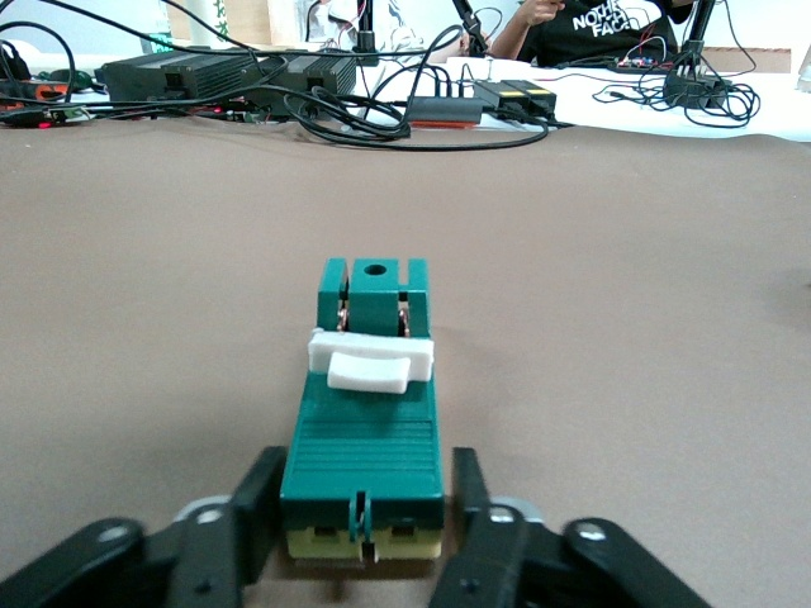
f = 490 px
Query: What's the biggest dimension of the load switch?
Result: 108 millimeters
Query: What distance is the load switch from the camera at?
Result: 144 millimeters
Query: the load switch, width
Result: 42 millimeters
